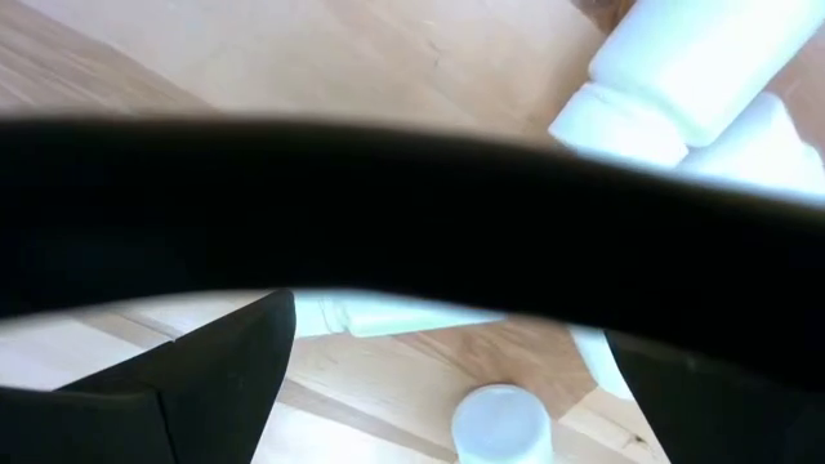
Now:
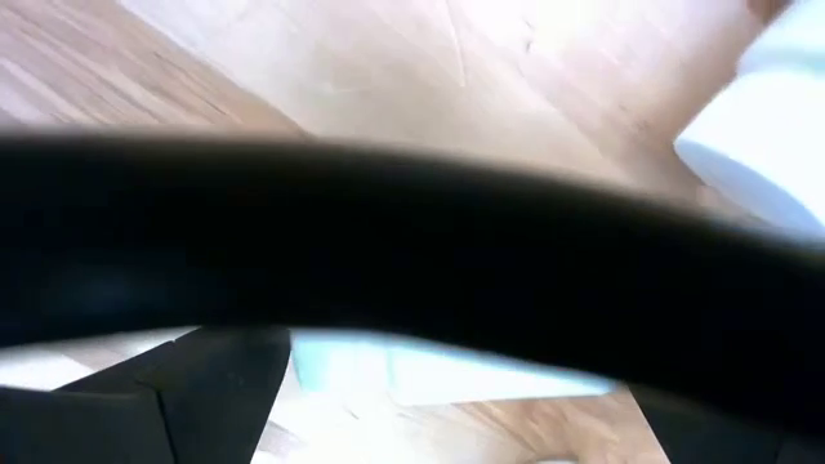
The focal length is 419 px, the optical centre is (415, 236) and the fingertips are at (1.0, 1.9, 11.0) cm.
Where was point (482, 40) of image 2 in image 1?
[401, 61]
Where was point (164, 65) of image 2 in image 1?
[157, 95]
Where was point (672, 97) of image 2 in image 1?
[548, 96]
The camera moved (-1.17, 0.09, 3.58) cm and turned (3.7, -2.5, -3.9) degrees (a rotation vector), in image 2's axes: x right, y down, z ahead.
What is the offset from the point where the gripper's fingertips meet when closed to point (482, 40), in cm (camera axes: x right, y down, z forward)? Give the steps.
In image 1: (401, 61)
Lens distortion: small
Without the rotation = (401, 61) rotated by (-3.7, 2.5, 3.9) degrees = (430, 92)
Parallax in x = 430 − 482 = -52 px
Pixels from centre = 430 − 415 = 15 px
Depth = (focal length × move right − pixels from centre × move ahead) ÷ parallax = (419 × (-1.17) − 15 × 3.58) ÷ (-52) = (-490.23 − 53.7) ÷ (-52) = -543.93 ÷ (-52) = 10.5 cm
Right of the camera = (x − centre x) × depth ÷ focal length = (482 − 415) × 10.5 ÷ 419 = 1.7 cm
Down from the camera = (y − centre y) × depth ÷ focal length = (40 − 236) × 10.5 ÷ 419 = -4.9 cm
Offset = (right, down, depth) − fingertips = (1.7, -4.9, 10.5) − (1.0, 1.9, 11.0) = (0.7, -6.8, -0.5) cm
Would the fingertips close on that exact spot? no
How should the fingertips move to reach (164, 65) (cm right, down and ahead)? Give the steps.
In image 1: (157, 95)
Lens distortion: small
Without the rotation = (157, 95) rotated by (-3.7, 2.5, 3.9) degrees = (195, 112)
Parallax in y = 112 − 65 = 47 px
Pixels from centre = 112 − 236 = -124 px
Depth = (focal length × move down − pixels from centre × move ahead) ÷ parallax = (419 × 0.09 − (-124) × 3.58) ÷ 47 = (37.71 − (-443.92)) ÷ 47 = 481.63 ÷ 47 = 10.2 cm
Right of the camera ≈ -6.2 cm
Down from the camera ≈ -4.3 cm
Offset = (right, down, depth) − fingertips = (-6.2, -4.3, 10.2) − (1.0, 1.9, 11.0) = (-7.2, -6.2, -0.8) cm
Would the fingertips close on that exact spot? no
